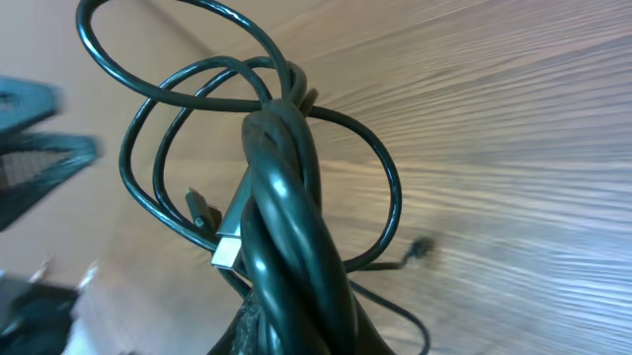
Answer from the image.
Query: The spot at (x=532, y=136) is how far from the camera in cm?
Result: 27.7
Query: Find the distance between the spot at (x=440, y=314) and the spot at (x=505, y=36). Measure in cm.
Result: 29.3
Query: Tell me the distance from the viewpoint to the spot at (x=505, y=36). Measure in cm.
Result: 34.1
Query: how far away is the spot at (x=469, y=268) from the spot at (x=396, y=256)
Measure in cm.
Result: 6.7
